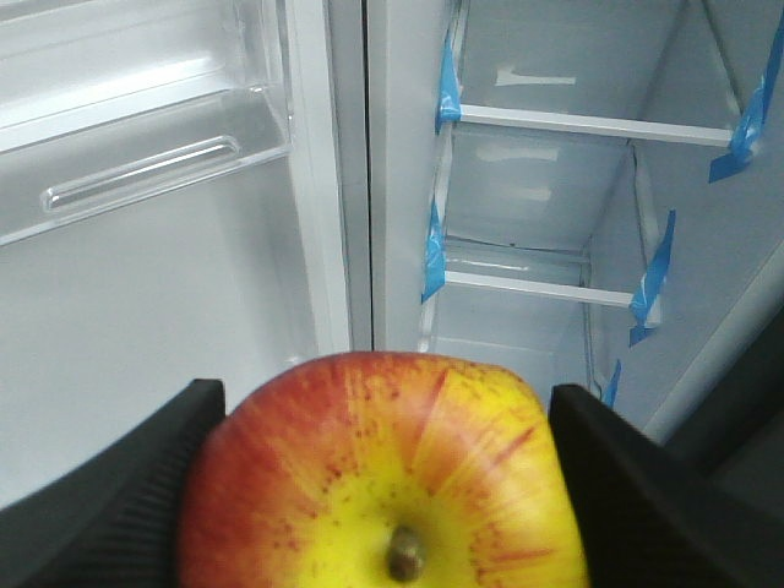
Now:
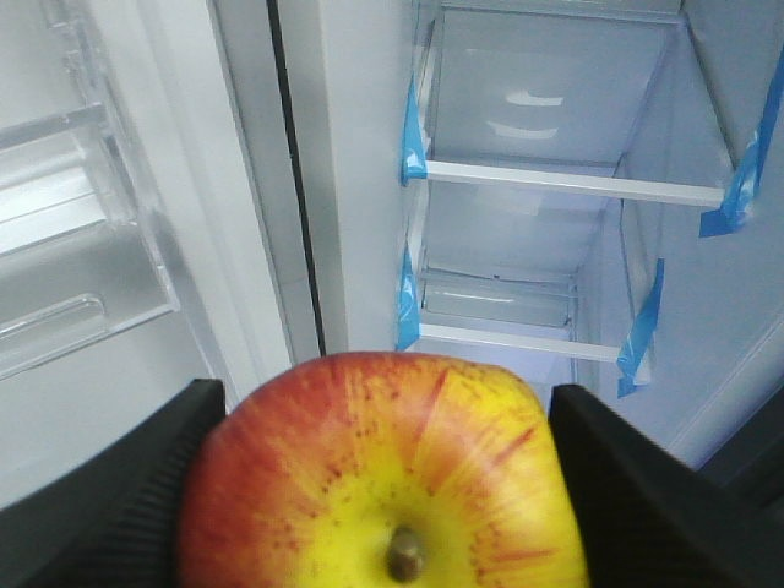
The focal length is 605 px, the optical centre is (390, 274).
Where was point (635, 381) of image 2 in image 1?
[646, 324]
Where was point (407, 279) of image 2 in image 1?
[433, 229]
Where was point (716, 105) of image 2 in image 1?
[725, 62]
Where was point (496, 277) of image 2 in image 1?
[513, 245]
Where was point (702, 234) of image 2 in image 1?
[711, 179]
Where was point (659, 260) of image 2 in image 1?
[670, 211]
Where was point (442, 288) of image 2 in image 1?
[462, 255]
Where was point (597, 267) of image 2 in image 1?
[610, 230]
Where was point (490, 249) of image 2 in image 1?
[508, 216]
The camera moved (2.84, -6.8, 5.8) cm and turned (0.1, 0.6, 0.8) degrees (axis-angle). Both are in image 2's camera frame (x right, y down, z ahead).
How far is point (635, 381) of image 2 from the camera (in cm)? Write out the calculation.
In image 1: (646, 324)
Lens distortion: small
With the camera's turn undone = (646, 324) rotated by (-0.1, -0.6, -0.8) degrees = (639, 321)
Shift in y = 321 - 381 = -60 px
Pixels from centre = 321 - 274 = 47 px
Depth = (focal length * move down - pixels from centre * move ahead) / shift = (605 * (-6.8) - 47 * 5.8) / (-60) = (-4114 - 272.6) / (-60) = -4386.6 / (-60) = 73.1 cm
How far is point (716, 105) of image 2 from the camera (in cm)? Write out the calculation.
In image 1: (725, 62)
Lens distortion: small
With the camera's turn undone = (725, 62) rotated by (-0.1, -0.6, -0.8) degrees = (714, 60)
Shift in y = 60 - 105 = -45 px
Pixels from centre = 60 - 274 = -214 px
Depth = (focal length * move down - pixels from centre * move ahead) / shift = (605 * (-6.8) - (-214) * 5.8) / (-45) = (-4114 - (-1241.2)) / (-45) = -2872.8 / (-45) = 63.8 cm
